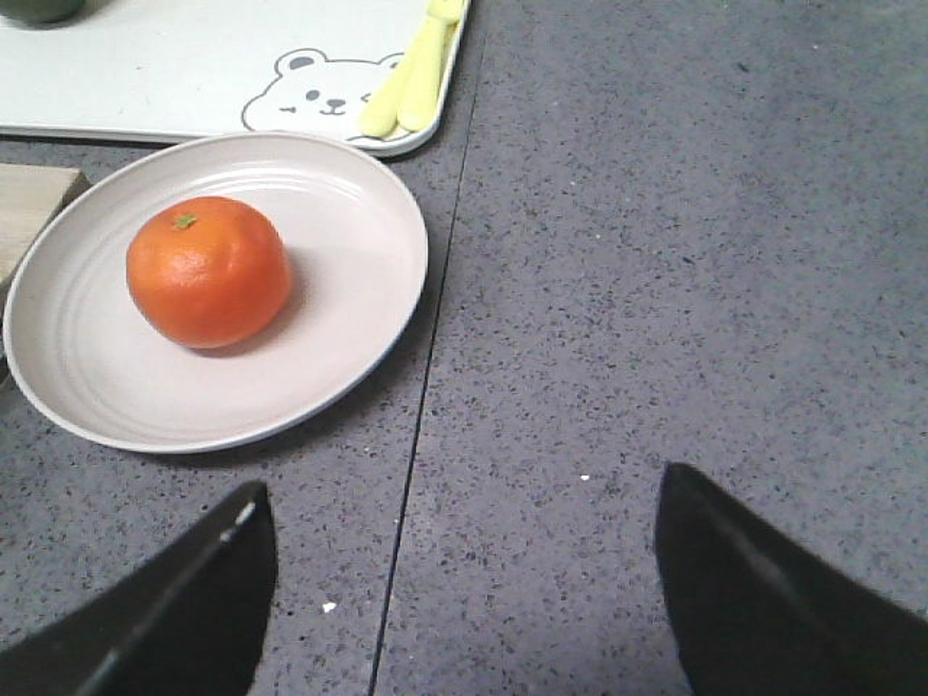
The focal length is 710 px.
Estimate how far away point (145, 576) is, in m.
0.085
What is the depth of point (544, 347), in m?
0.338
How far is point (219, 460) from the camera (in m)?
0.313
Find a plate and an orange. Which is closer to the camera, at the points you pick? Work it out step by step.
Plate: pixel (92, 366), depth: about 34.0 cm
Orange: pixel (208, 267), depth: about 30.9 cm
Depths: 30.9 < 34.0
Closer: orange
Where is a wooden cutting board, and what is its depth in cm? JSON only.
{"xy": [34, 192], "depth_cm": 40.6}
